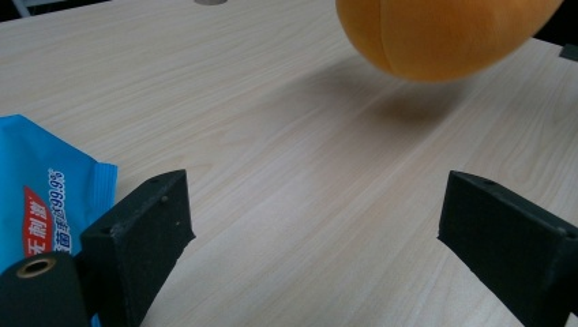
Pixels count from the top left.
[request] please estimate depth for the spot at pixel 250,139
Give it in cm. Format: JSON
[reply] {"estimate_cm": 22.7}
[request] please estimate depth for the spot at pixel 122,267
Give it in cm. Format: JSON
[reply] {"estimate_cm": 6.1}
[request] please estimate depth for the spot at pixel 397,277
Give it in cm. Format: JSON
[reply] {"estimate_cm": 15.6}
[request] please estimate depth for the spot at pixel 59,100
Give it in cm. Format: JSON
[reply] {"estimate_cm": 25.0}
